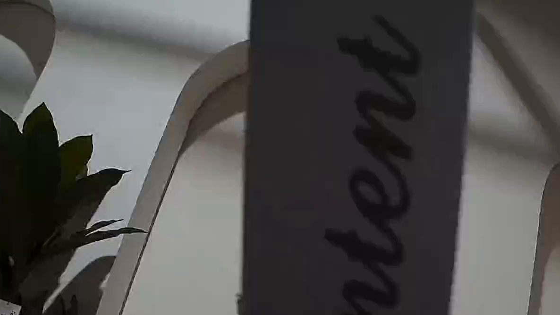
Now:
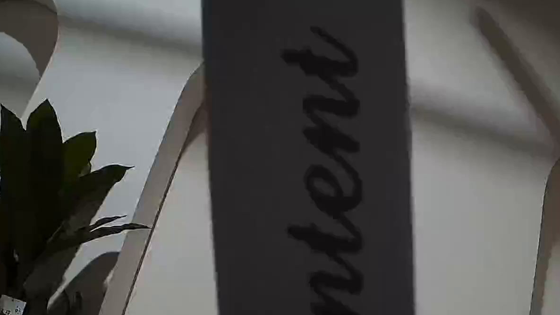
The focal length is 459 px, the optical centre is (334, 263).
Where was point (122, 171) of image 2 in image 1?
[119, 175]
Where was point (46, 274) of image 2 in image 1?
[41, 277]
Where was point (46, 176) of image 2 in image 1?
[42, 180]
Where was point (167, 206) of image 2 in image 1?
[164, 211]
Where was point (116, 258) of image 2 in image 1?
[113, 261]
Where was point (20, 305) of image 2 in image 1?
[15, 309]
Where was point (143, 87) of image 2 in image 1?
[140, 91]
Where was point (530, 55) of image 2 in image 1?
[527, 60]
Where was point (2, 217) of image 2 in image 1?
out of view
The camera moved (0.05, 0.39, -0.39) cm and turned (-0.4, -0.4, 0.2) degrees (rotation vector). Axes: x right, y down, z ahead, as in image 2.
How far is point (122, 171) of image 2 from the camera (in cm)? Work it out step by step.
Same point in image 1: (119, 175)
Lens distortion: too large to triangulate
Depth: about 117.6 cm
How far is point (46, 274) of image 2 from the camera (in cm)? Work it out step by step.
Same point in image 1: (41, 277)
Lens distortion: too large to triangulate
Depth: about 128.7 cm
